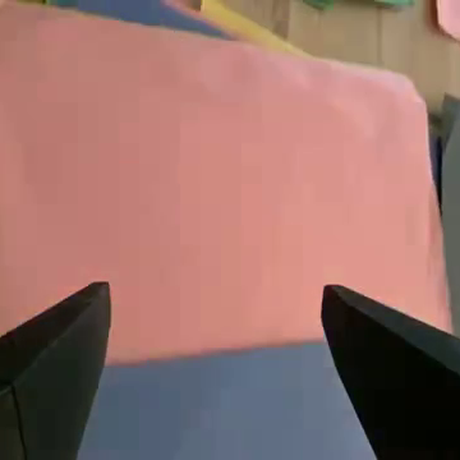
Prompt: I want to know the distance between the gripper fingertips and the pink sheet at 203,166.
Response: 13.6 cm

